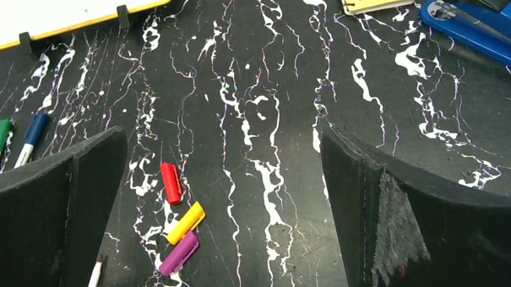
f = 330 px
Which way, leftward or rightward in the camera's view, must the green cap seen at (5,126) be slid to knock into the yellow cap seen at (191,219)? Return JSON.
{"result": "rightward"}
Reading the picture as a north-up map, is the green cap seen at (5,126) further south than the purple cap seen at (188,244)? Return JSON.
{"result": "no"}
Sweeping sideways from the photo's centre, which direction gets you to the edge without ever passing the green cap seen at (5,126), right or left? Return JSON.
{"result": "right"}
